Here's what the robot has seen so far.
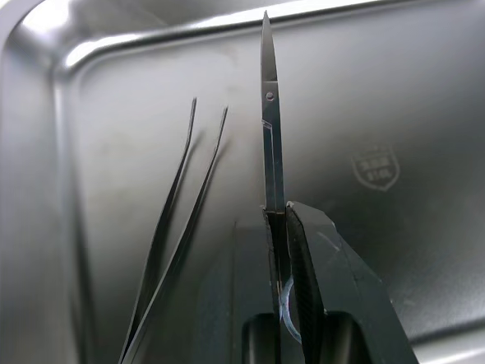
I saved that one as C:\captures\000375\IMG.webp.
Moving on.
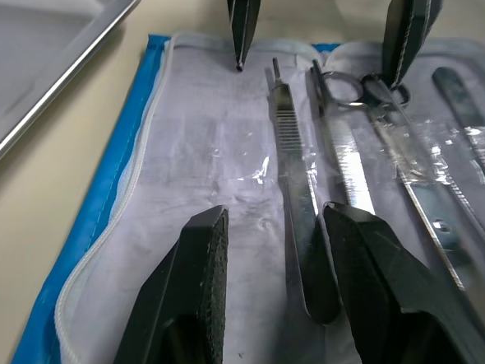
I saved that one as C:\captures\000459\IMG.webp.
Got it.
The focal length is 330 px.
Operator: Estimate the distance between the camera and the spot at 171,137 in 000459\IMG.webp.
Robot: 5.3 inches.
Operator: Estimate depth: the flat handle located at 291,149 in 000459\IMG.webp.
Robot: 5.1 inches.
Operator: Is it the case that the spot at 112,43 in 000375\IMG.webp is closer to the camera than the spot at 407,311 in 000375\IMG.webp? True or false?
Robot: False.
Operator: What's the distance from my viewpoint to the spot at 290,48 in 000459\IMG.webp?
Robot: 6.9 inches.
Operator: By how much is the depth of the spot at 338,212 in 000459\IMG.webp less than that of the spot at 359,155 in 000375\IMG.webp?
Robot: 2.5 inches.
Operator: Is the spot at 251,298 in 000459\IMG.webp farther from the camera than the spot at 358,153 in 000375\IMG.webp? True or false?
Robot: False.
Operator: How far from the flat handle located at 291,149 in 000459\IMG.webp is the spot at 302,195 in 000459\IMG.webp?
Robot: 0.9 inches.
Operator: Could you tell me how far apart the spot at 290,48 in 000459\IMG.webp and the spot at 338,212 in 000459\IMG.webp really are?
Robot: 4.8 inches.
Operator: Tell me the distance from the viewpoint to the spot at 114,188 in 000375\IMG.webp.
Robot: 5.5 inches.
